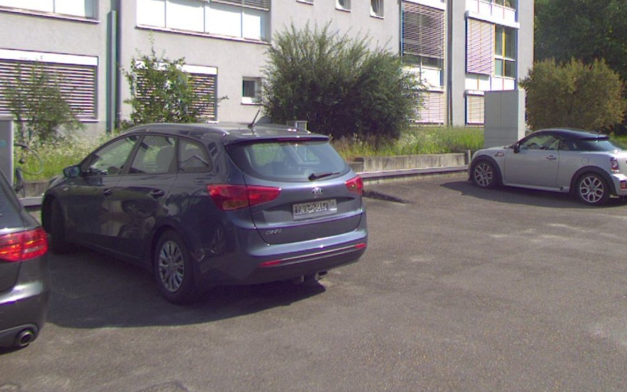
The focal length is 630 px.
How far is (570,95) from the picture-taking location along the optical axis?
22.5m

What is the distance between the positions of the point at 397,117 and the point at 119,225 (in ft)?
29.9

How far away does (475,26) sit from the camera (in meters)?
25.4

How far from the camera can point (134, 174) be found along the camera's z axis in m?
6.16

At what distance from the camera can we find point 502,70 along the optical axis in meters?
27.4

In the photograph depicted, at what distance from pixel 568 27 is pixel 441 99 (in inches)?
636

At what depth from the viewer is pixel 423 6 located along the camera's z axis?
2303 centimetres

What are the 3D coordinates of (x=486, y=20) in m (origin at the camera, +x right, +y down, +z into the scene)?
(7.40, -7.17, 25.98)

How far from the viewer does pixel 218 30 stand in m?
17.1

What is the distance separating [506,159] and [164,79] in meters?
7.44

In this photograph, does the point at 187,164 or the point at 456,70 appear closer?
the point at 187,164

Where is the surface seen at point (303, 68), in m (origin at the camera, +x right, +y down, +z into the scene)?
(-0.20, -2.68, 13.69)

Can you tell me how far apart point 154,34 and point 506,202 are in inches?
371

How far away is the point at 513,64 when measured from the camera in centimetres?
2839

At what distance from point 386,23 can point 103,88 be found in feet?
34.7

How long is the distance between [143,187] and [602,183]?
8.89 m

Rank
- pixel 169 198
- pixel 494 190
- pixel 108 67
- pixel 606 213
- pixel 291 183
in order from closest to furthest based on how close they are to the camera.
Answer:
pixel 291 183 < pixel 169 198 < pixel 606 213 < pixel 494 190 < pixel 108 67

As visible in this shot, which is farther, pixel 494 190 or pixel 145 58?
pixel 145 58

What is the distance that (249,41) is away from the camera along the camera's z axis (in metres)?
17.6

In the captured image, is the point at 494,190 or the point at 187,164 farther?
the point at 494,190

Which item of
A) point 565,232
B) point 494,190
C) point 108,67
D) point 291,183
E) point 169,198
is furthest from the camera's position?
point 108,67

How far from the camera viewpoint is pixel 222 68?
56.0 feet

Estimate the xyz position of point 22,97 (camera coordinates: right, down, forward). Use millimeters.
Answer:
(-4428, -1465, 9888)
